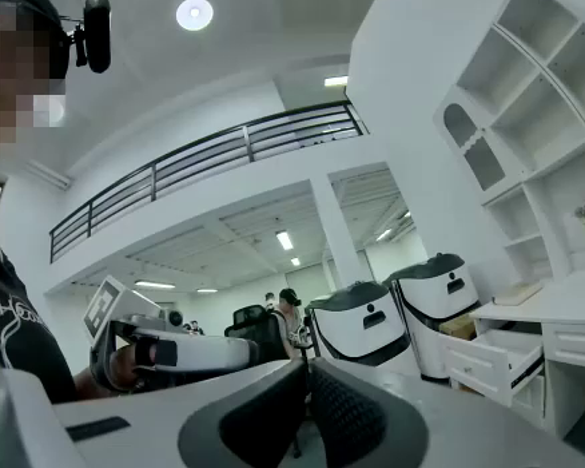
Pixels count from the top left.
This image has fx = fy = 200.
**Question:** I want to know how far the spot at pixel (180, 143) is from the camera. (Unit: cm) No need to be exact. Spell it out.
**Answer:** Three hundred nine centimetres

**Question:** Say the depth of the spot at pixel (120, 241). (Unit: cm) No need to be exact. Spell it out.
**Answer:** Two hundred forty-three centimetres

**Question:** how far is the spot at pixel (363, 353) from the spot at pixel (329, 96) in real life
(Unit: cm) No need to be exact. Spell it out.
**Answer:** Four hundred ninety-two centimetres

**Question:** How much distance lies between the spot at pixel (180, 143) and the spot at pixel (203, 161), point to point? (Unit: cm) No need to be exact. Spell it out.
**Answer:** Seventy-five centimetres

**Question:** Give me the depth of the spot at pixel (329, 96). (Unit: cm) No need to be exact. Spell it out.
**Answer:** Four hundred eleven centimetres

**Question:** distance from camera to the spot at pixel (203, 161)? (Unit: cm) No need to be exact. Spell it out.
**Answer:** Two hundred eighty-five centimetres

